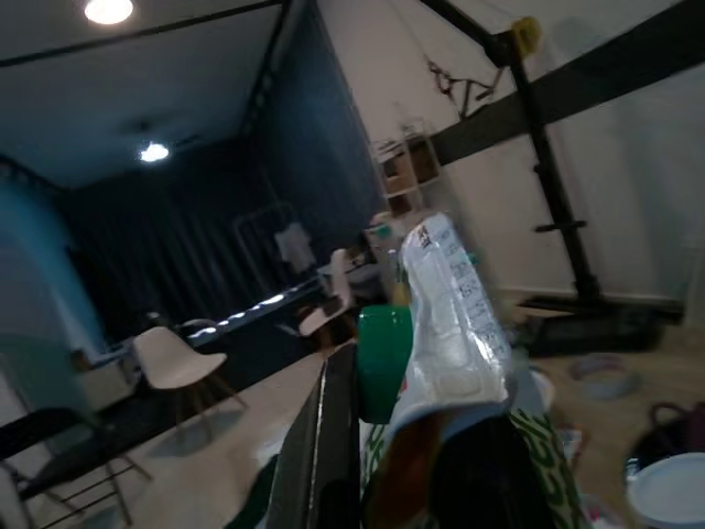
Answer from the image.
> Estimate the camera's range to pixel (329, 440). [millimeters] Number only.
73
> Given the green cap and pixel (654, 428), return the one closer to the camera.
green cap
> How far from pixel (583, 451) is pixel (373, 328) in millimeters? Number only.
545
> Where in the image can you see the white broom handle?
not in the image
